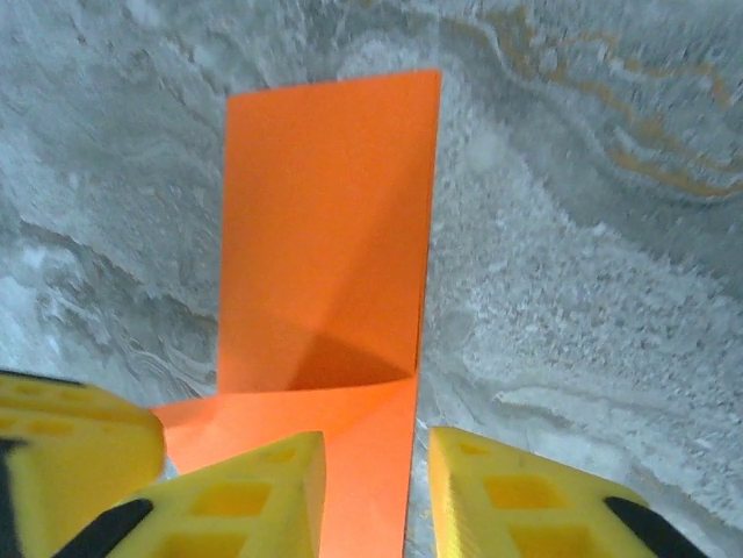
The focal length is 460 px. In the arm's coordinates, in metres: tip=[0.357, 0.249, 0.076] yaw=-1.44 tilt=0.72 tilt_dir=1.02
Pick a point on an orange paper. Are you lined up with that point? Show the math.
Orange paper: pixel (329, 167)
Spot straight below the gripper: (482, 389)
Offset right in the picture ≈ -0.055 m
Offset up in the picture ≈ 0.076 m
Picture right, in the arm's axes = (cos(yaw), sin(yaw)) = (cos(-1.44), sin(-1.44)) = (0.130, -0.991)
Picture up, in the arm's axes = (-sin(yaw), cos(yaw)) = (0.991, 0.130)
Move = offset right · picture right + offset up · picture up = -0.055 · (0.130, -0.991) + 0.076 · (0.991, 0.130) = (0.068, 0.064) m
New position = tip + move = (0.357, 0.249) + (0.068, 0.064) = (0.425, 0.313) m
Distance to move = √(0.068² + 0.064²) = 0.093 m
Lined up (within 0.02 m)? 0.093 ≥ 0.02, so no
